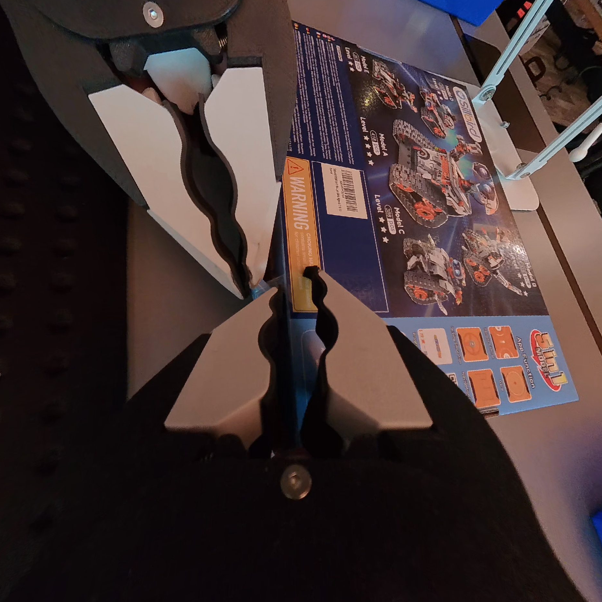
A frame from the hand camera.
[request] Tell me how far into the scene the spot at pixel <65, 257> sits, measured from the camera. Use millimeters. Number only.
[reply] 144
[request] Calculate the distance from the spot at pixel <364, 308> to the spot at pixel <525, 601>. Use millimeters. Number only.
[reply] 78
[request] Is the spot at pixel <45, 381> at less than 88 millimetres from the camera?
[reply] No.
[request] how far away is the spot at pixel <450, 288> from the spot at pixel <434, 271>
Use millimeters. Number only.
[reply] 16
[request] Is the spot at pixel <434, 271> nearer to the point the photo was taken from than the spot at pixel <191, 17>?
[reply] No.
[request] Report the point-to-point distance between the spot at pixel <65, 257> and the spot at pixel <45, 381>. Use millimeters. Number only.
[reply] 66
